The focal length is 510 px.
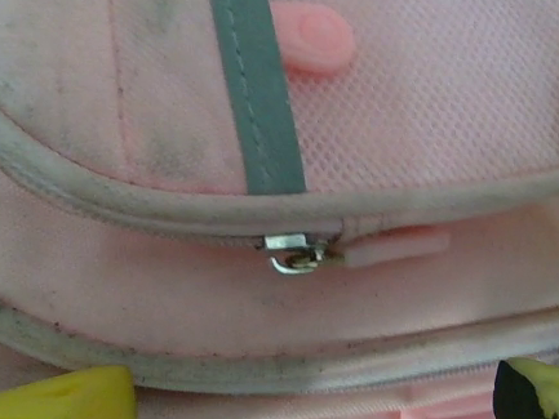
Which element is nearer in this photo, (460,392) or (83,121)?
(83,121)

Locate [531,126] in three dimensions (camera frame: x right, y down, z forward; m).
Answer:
(0.049, -0.016, 0.096)

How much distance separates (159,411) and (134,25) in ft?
0.252

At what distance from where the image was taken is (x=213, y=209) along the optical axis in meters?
0.084

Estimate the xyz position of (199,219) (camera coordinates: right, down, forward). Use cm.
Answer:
(-1.3, 0.2, 8.5)

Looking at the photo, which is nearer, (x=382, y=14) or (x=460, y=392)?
(x=382, y=14)

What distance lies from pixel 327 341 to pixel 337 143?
43 mm

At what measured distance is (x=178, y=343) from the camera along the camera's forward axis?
0.331 feet

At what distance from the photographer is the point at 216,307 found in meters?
0.103

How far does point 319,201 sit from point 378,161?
0.013 meters

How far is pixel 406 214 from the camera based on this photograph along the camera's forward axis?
0.295 ft

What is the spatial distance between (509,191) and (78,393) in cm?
8.2

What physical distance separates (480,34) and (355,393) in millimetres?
80

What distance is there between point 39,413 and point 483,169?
84 mm

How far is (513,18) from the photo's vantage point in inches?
3.96

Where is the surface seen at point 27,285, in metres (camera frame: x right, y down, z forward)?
(-0.047, 0.014, 0.097)

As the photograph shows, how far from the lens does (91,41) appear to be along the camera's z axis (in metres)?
0.093

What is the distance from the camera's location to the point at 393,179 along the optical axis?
0.291 ft

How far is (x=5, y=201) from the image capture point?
0.099 meters

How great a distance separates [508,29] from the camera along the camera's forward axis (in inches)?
3.93

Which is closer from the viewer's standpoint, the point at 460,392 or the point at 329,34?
the point at 329,34
